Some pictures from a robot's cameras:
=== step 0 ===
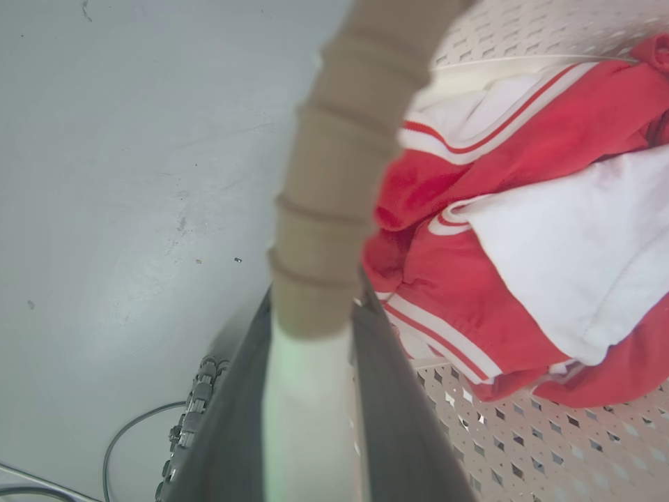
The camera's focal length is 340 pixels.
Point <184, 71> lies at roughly 16.3 in from the camera.
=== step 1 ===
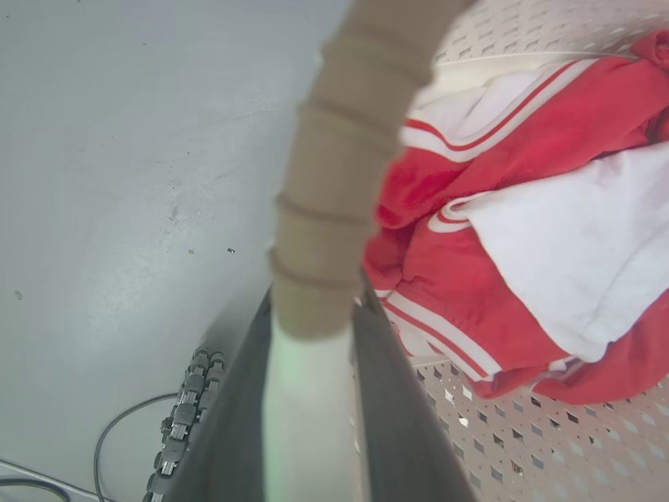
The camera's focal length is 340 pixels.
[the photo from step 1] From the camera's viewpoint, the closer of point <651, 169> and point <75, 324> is point <651, 169>.
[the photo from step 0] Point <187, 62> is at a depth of 16.2 in.
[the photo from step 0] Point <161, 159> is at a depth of 17.0 in.
